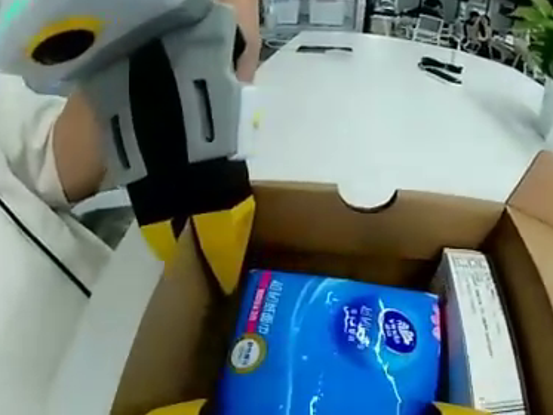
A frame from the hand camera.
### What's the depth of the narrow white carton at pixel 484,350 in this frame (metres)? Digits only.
0.099

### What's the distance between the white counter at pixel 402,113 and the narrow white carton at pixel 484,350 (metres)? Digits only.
0.441

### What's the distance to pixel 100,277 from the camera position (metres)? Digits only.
0.231

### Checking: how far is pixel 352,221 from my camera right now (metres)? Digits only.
0.156

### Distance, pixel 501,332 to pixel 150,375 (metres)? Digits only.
0.148

